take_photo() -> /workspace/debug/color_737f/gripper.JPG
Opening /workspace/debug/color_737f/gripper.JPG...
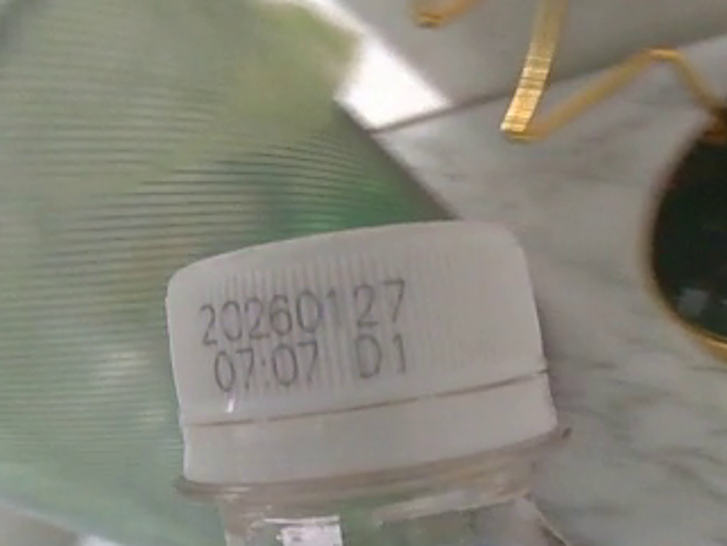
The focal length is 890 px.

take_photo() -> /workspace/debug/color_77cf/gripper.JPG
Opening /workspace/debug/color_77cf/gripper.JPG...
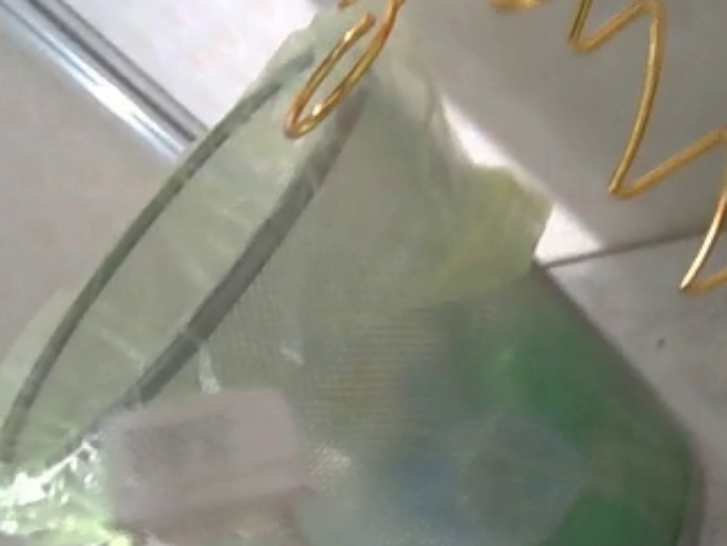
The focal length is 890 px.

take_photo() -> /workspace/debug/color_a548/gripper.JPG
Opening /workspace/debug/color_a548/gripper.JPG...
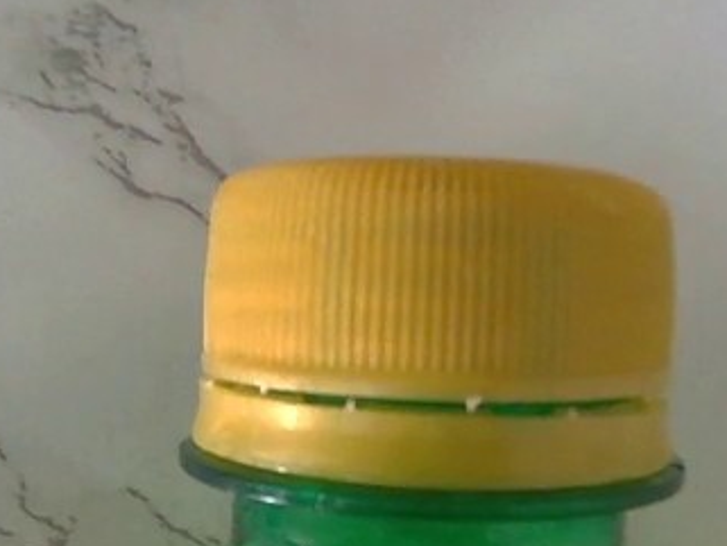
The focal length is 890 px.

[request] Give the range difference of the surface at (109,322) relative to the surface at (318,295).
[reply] 21 mm
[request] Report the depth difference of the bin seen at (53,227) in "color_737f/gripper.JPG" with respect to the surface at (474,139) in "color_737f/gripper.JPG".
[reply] -332 mm
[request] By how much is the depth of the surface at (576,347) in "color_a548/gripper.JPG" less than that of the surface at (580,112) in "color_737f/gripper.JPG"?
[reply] 461 mm
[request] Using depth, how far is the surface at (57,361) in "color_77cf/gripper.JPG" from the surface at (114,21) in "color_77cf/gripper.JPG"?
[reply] 366 mm
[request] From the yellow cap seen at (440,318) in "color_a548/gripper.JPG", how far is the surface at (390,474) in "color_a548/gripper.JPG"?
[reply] 12 mm
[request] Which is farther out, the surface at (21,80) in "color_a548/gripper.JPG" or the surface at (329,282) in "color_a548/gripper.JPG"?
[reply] The surface at (21,80) in "color_a548/gripper.JPG"
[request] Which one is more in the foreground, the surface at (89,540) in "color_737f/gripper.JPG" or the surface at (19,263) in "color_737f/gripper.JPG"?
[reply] The surface at (19,263) in "color_737f/gripper.JPG"
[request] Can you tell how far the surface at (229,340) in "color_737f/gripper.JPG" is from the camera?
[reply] 75 mm
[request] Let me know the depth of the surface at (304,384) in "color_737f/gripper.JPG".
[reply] 74 mm
